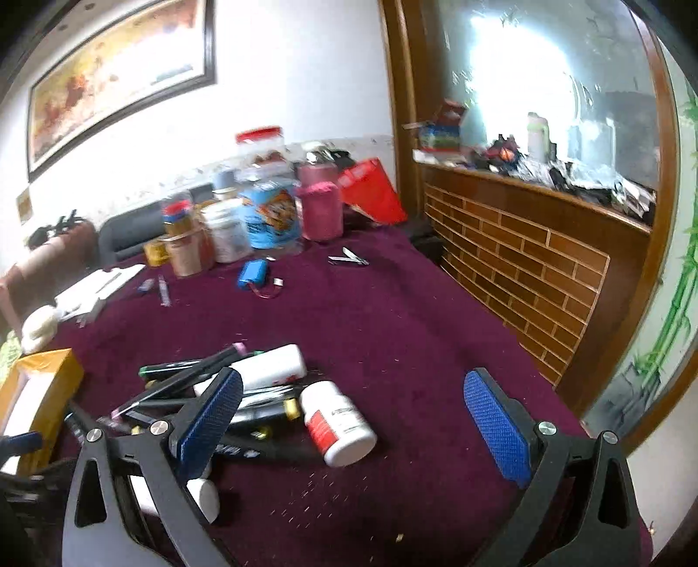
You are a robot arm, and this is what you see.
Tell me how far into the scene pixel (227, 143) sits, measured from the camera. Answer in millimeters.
1355 millimeters
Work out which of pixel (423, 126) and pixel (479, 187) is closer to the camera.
Pixel (479, 187)
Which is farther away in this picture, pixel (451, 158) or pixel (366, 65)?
Pixel (366, 65)
